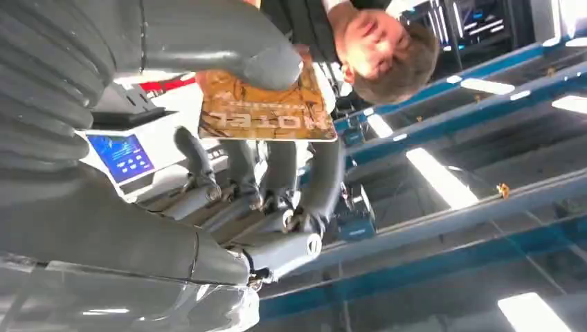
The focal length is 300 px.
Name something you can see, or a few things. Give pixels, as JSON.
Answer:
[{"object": "brown printed card", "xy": [266, 111]}]

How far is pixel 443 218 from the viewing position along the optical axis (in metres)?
2.291

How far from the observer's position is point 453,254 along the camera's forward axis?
1.969 m

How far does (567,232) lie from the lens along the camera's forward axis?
1.831m

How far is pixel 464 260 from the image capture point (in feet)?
6.493

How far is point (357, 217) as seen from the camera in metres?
2.226

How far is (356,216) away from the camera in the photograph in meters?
2.230
